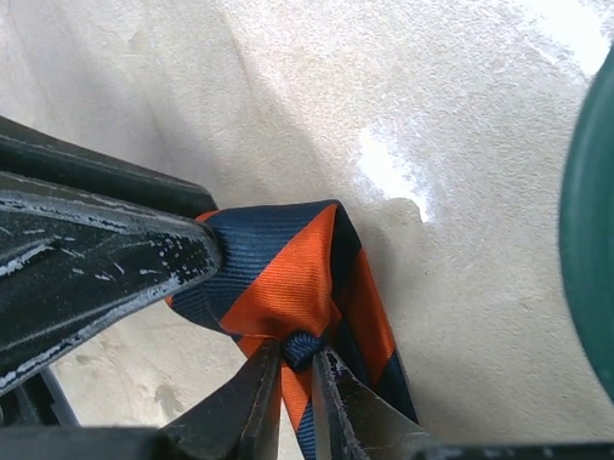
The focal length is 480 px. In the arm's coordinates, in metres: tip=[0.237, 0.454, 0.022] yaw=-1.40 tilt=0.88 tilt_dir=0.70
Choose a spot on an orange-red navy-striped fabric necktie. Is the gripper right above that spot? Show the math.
Orange-red navy-striped fabric necktie: pixel (294, 283)
Where the gripper would land: (311, 341)
Gap right in the image ≈ 0.008 m (as if seen from straight overhead; perspective puts the point's pixel left of the landing spot)
Gap up in the image ≈ 0.022 m
Image right, in the arm's axes = (cos(yaw), sin(yaw)) = (cos(-1.40), sin(-1.40)) = (0.170, -0.985)
Image up, in the arm's axes = (-sin(yaw), cos(yaw)) = (0.985, 0.170)
Move = gap right · image right + gap up · image up = 0.008 · (0.170, -0.985) + 0.022 · (0.985, 0.170) = (0.023, -0.004) m
New position = tip + move = (0.237, 0.454) + (0.023, -0.004) = (0.260, 0.450) m
Distance to move = √(0.023² + (-0.004)²) = 0.023 m
Lined up (within 0.02 m)? 0.023 ≥ 0.02, so no
